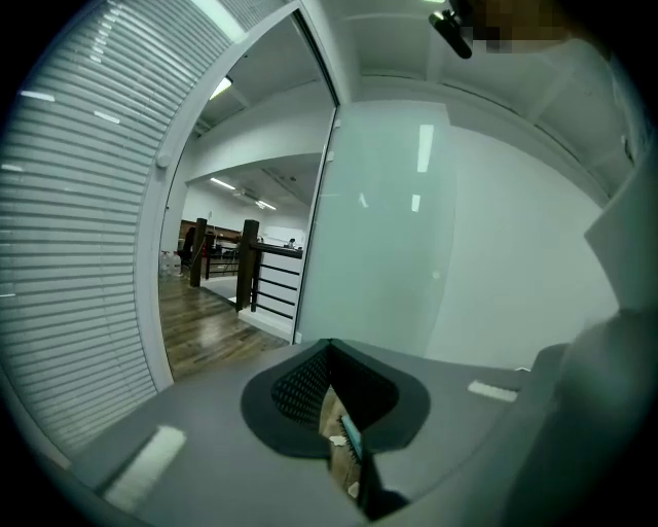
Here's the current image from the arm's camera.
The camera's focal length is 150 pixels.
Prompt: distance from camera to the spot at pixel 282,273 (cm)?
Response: Roughly 178.4cm from the viewpoint.

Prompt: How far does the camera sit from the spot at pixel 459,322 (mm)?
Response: I'd say 709mm.

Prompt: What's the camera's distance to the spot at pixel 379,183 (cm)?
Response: The depth is 89.2cm.

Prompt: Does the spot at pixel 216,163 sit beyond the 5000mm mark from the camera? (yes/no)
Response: No

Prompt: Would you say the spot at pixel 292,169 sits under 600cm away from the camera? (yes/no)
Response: Yes

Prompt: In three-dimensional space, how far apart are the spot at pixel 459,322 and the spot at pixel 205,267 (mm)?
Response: 4156mm or so.

